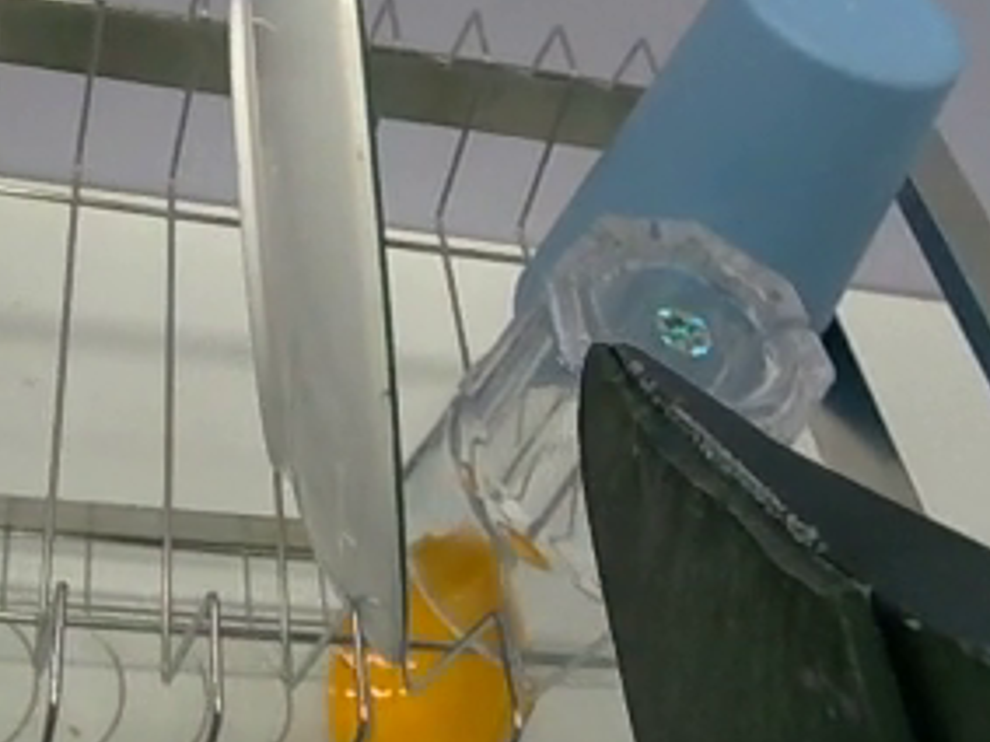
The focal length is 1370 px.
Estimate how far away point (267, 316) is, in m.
0.27
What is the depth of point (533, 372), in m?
0.30
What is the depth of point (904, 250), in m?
0.99
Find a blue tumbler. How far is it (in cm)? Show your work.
Location: (785, 120)
Edge pixels: (640, 102), (877, 230)
Size in the image = √((877 − 640)² + (230 − 102)²) = 269 px
True size ≈ 6.8 cm
Depth = focal length × true size ÷ size in the image = 1370 × 6.8 ÷ 269 = 34.6 cm
